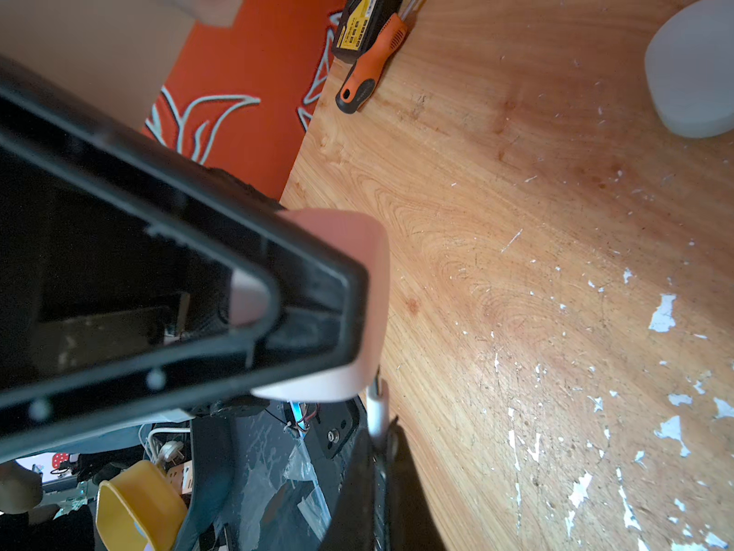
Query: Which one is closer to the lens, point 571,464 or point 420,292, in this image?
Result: Point 571,464.
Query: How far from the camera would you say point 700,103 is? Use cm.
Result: 13.6 centimetres.
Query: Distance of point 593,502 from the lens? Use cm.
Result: 17.2 centimetres.
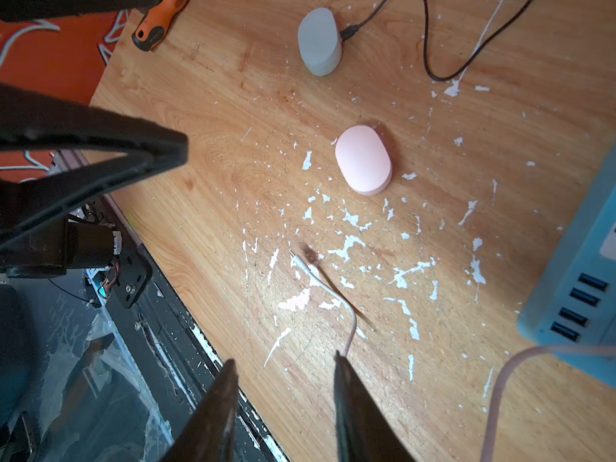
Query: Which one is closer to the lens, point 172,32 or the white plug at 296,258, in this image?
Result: The white plug at 296,258.
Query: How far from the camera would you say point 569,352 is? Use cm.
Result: 16.7 centimetres.
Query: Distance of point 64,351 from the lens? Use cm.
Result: 42.5 centimetres.
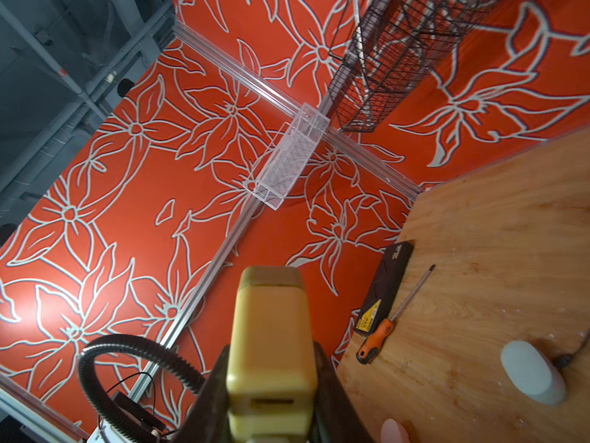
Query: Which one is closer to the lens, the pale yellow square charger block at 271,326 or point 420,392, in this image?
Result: The pale yellow square charger block at 271,326.
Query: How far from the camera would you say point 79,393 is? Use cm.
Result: 59.0 centimetres.
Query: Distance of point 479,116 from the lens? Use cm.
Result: 55.2 centimetres.
